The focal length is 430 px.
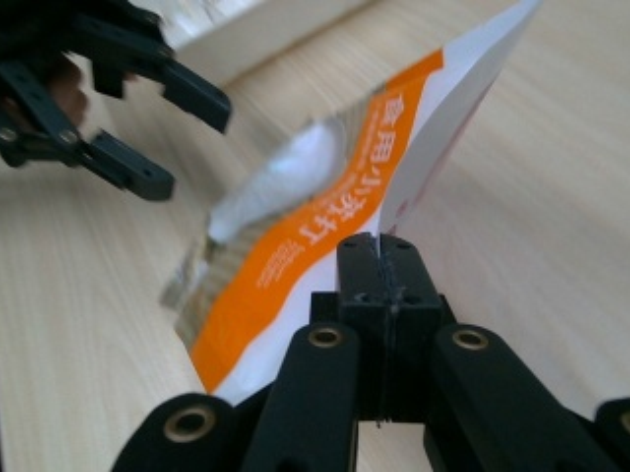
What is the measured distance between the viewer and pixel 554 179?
226mm

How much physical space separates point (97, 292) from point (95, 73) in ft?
0.421

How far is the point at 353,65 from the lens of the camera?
31.5 cm

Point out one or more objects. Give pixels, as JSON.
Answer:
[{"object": "bag", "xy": [308, 236]}]

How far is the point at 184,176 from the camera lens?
0.299 metres

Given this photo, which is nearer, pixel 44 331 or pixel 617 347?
pixel 617 347

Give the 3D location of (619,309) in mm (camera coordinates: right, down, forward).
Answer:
(136, 33, 186)

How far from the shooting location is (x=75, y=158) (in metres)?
0.197

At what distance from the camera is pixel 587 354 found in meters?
0.180

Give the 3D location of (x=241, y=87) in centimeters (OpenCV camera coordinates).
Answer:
(-5.7, -11.6, 33.5)

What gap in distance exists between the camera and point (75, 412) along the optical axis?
227 millimetres

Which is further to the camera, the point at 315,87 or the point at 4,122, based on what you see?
the point at 315,87

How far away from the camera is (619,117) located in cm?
23.6

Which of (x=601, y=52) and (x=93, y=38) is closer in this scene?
(x=93, y=38)

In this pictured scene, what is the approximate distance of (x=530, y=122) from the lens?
24.9 centimetres

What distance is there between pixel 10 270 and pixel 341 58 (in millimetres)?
276

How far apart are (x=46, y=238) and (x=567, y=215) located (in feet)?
1.072

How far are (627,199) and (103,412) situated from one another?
289mm
